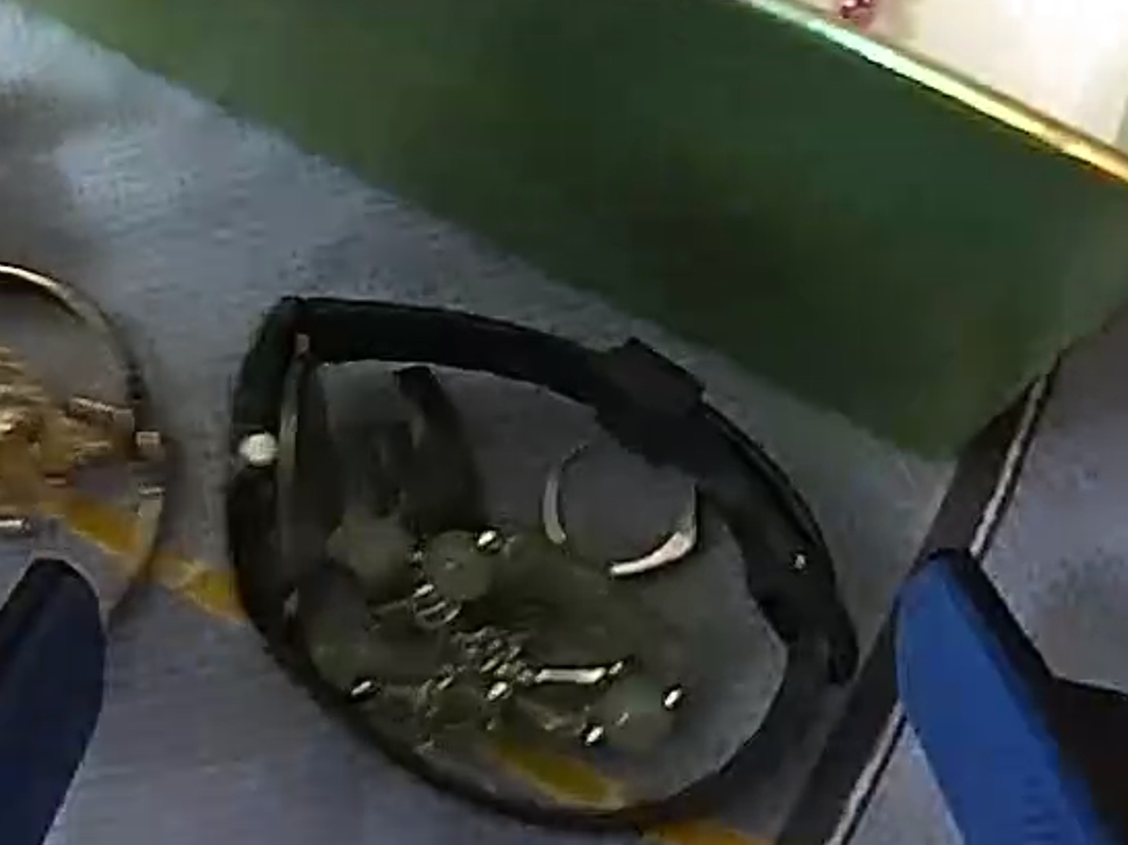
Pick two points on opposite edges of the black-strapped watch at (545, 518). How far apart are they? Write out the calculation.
True size: about 5.6 cm
Endpoints: (497, 810), (575, 341)
Apparent size = sqrt((575 - 497)^2 + (810 - 341)^2) = 475 px
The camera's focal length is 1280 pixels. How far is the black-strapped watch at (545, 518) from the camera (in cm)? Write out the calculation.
Distance = focal length * true size / apparent size = 1280 * 5.6 / 475 = 15.1 cm
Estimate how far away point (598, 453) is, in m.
0.156
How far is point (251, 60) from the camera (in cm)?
15.7
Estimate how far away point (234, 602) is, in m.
0.149
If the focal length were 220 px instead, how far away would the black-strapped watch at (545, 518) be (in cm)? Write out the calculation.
Distance = focal length * true size / apparent size = 220 * 5.6 / 475 = 2.6 cm
